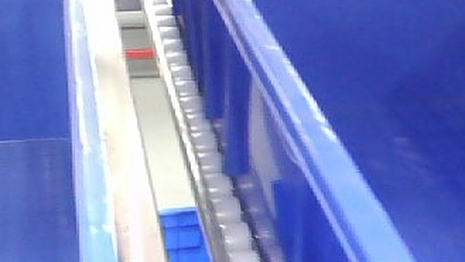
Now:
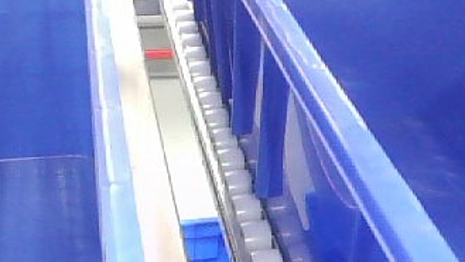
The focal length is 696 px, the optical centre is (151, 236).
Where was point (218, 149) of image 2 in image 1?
[193, 133]
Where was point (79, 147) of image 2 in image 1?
[60, 130]
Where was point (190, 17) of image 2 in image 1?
[168, 11]
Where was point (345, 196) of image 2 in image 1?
[295, 161]
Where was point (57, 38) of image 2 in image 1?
[38, 27]
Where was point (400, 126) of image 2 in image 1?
[363, 111]
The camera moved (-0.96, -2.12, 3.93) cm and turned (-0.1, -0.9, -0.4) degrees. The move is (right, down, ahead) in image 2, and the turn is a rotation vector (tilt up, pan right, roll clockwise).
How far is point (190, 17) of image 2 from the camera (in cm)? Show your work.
Match in image 1: (168, 11)
Lens distortion: small
Corrected for the turn = (168, 11) rotated by (0.1, 0.9, 0.4) degrees = (181, 10)
Shift in x = 181 - 190 = -9 px, too small to triangulate
Depth by eye ~ 88.8 cm
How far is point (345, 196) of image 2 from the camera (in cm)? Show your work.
Match in image 1: (295, 161)
Lens distortion: small
Corrected for the turn = (295, 161) rotated by (0.1, 0.9, 0.4) degrees = (307, 161)
Shift in x = 307 - 345 = -38 px
Pixels from centre = 307 - 151 = 156 px
Depth = (focal length * move right - pixels from centre * move ahead) / shift = (696 * (-0.96) - 156 * 3.93) / (-38) = (-668.16 - 613.08) / (-38) = -1281.24 / (-38) = 33.7 cm
